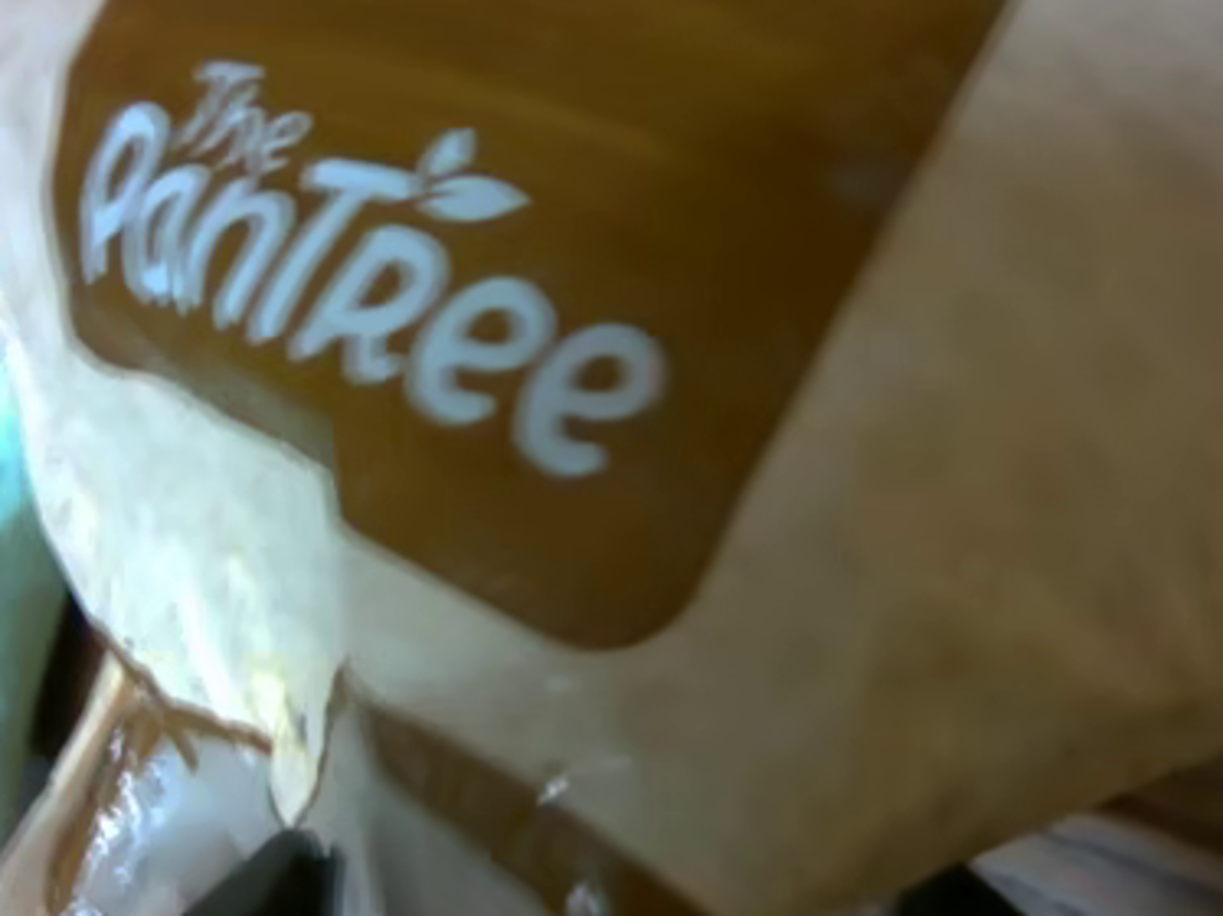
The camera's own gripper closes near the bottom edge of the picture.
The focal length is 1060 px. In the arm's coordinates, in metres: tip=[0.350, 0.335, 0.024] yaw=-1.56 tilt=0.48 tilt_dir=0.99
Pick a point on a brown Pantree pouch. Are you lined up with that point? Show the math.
Brown Pantree pouch: at (658, 191)
Spot straight below the gripper: (744, 764)
Error right in the picture ~ 0.010 m, after correcting for the viewing angle (in raw pixels, the point is left of the landing spot)
Error up in the picture ~ 0.058 m
Picture right, in the arm's axes = (cos(yaw), sin(yaw)) = (cos(-1.56), sin(-1.56)) = (0.011, -1.000)
Picture up, in the arm's axes = (-sin(yaw), cos(yaw)) = (1.000, 0.011)
Move = error right * picture right + error up * picture up = 0.010 * (0.011, -1.000) + 0.058 * (1.000, 0.011) = (0.058, -0.009) m
Goal = tip + move = (0.350, 0.335) + (0.058, -0.009) = (0.408, 0.326) m
Distance to move = sqrt(0.058**2 + (-0.009)**2) = 0.059 m
Lined up (within 0.02 m)? 0.059 >= 0.02, so no
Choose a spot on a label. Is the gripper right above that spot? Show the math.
Label: at (485, 175)
Spot straight below the gripper: (744, 764)
Error right in the picture ~ -0.001 m
Error up in the picture ~ 0.059 m
Picture right, in the arm's axes = (cos(yaw), sin(yaw)) = (cos(-1.56), sin(-1.56)) = (0.011, -1.000)
Picture up, in the arm's axes = (-sin(yaw), cos(yaw)) = (1.000, 0.011)
Move = error right * picture right + error up * picture up = -0.001 * (0.011, -1.000) + 0.059 * (1.000, 0.011) = (0.059, 0.002) m
Goal = tip + move = (0.350, 0.335) + (0.059, 0.002) = (0.409, 0.337) m
Distance to move = sqrt(0.059**2 + 0.002**2) = 0.059 m
Lined up (within 0.02 m)? 0.059 >= 0.02, so no
